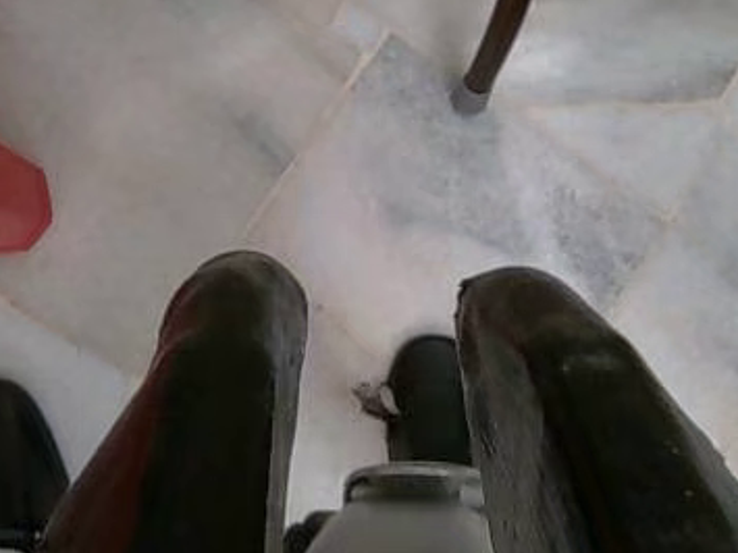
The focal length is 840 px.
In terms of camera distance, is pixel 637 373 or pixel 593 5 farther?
pixel 593 5

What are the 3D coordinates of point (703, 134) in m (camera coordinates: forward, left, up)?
(0.653, -0.259, 0.111)

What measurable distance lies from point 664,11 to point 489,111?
15.8 centimetres

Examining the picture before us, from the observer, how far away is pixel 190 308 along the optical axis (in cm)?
8.1

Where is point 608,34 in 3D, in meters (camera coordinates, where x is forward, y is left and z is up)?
(0.647, -0.184, 0.188)

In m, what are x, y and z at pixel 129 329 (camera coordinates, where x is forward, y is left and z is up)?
(0.629, 0.180, -0.039)

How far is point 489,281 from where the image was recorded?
0.098 meters

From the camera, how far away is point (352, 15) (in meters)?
0.638

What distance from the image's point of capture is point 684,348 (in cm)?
65.1

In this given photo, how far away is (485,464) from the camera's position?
3.69 inches

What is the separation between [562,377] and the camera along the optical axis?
7.1cm

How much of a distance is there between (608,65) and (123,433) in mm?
639

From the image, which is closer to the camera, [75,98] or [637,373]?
[637,373]

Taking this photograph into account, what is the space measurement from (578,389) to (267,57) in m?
0.602

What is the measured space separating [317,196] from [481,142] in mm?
132

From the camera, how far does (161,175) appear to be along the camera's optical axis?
0.632 metres

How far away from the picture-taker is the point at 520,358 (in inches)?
2.99

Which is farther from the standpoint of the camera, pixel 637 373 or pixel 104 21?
pixel 104 21

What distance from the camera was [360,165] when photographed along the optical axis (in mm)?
638

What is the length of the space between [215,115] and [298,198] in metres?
0.090

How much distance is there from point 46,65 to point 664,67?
1.557ft
